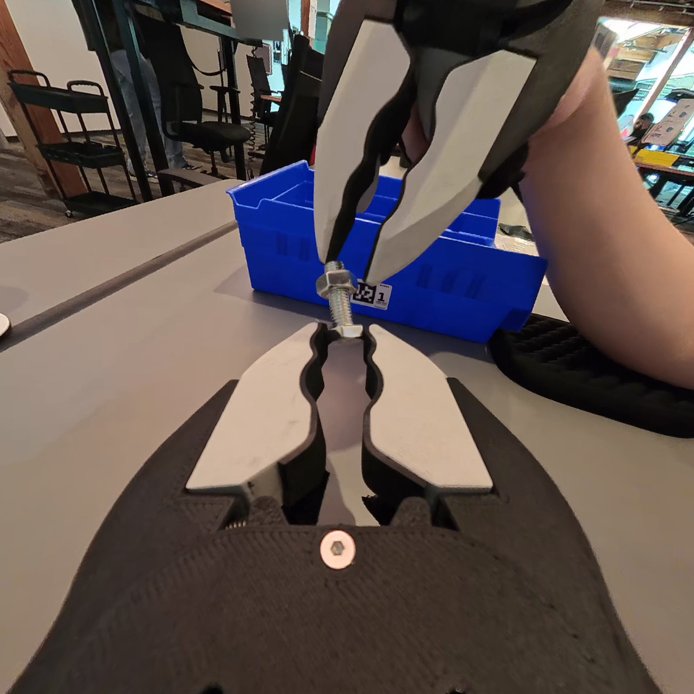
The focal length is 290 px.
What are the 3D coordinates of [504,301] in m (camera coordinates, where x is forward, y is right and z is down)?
(0.268, 0.145, -0.041)

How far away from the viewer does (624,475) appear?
212 mm

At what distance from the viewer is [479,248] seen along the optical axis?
0.239 m

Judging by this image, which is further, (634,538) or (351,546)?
(634,538)

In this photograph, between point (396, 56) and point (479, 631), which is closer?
point (479, 631)

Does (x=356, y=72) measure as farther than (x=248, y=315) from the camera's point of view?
No

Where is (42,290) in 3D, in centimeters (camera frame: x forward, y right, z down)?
(28.1, -29.4, -5.4)

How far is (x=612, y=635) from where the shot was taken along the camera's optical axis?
4.4 centimetres

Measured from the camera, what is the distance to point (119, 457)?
0.174 metres

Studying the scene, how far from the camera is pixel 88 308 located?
27.0 centimetres

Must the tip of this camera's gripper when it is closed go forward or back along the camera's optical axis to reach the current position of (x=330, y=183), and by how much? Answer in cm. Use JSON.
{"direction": "back", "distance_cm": 2.3}

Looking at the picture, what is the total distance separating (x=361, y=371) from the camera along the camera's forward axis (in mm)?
257

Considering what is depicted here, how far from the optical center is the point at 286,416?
8.1 cm

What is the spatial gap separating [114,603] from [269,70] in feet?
18.513

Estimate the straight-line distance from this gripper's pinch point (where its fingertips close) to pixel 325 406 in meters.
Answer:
0.097

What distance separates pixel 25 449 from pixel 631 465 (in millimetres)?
407

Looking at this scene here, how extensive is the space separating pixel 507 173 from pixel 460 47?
51mm

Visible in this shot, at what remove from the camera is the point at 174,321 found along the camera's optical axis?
27.3cm

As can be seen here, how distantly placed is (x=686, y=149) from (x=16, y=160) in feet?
27.517

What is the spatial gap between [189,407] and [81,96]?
238.0cm

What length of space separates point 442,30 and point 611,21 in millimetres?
7771

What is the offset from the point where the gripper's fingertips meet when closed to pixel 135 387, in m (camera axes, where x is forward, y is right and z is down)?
(0.069, -0.154, 0.038)

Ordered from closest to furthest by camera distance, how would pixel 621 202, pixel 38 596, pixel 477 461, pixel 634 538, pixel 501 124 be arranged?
pixel 477 461 → pixel 501 124 → pixel 38 596 → pixel 634 538 → pixel 621 202

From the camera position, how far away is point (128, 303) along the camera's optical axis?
0.933ft

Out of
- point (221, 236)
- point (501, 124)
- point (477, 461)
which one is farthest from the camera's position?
point (221, 236)

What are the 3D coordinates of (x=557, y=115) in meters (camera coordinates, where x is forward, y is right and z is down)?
(0.139, 0.100, -0.111)

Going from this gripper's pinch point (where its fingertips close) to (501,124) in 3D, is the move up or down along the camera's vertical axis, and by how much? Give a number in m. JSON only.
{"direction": "up", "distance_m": 0.069}
